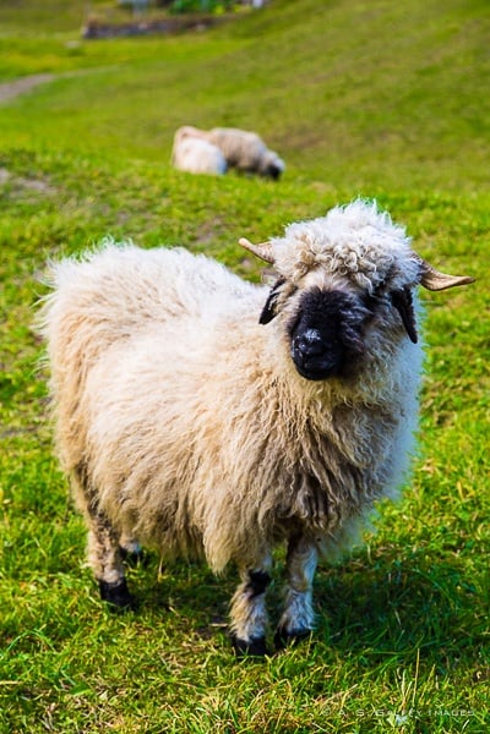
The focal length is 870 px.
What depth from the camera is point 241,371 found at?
3320 mm

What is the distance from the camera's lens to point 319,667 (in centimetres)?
330

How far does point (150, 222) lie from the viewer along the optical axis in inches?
290

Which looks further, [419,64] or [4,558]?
[419,64]

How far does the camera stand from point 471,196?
812cm

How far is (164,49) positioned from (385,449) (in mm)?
40153

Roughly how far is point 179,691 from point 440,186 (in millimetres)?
12518

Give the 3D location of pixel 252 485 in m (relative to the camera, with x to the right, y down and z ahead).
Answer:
(0.03, 0.44, 3.23)

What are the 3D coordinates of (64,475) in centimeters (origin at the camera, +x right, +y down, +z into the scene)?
(-89, 53, 426)

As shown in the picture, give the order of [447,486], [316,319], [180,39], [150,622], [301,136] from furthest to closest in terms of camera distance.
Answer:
1. [180,39]
2. [301,136]
3. [447,486]
4. [150,622]
5. [316,319]

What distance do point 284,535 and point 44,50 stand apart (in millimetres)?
41709

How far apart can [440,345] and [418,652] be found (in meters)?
2.70

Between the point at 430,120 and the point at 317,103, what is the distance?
12.9 feet

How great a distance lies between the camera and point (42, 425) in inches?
211

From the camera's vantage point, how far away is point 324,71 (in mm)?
27234

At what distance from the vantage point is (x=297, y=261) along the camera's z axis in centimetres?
300

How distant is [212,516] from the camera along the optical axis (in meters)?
3.33

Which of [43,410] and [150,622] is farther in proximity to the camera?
[43,410]

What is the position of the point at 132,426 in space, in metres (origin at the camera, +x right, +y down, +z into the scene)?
(-0.45, 0.24, 3.50)

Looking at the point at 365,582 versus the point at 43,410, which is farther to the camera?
the point at 43,410

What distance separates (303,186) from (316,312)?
6733 mm

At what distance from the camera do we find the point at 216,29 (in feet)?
144

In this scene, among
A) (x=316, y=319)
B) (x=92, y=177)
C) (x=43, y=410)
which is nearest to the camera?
(x=316, y=319)
